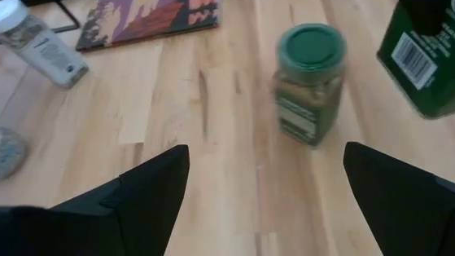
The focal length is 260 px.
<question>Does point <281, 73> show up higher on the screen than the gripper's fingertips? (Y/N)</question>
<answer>Y</answer>
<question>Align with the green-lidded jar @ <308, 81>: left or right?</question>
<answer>right</answer>
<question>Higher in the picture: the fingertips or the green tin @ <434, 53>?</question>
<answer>the green tin @ <434, 53></answer>
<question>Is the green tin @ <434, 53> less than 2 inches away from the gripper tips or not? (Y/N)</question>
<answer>N</answer>
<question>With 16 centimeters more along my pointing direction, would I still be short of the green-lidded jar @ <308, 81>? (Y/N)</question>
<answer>N</answer>
